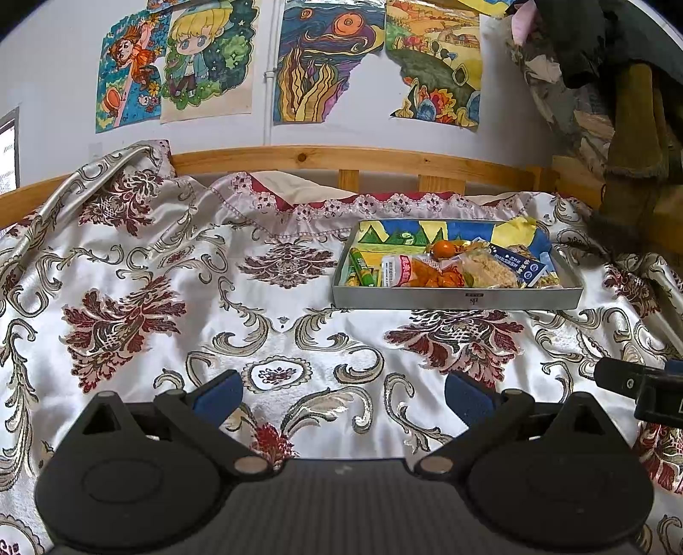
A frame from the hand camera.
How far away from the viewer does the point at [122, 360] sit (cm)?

Somewhere near 23.6 cm.

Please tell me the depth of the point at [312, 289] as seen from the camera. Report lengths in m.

I'd say 0.445 m.

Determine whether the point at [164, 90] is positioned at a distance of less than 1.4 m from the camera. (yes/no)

yes

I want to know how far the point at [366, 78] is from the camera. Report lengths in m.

Looks like 0.636 m.

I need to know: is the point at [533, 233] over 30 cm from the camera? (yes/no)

yes

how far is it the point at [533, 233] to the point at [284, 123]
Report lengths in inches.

Close to 23.9 in.

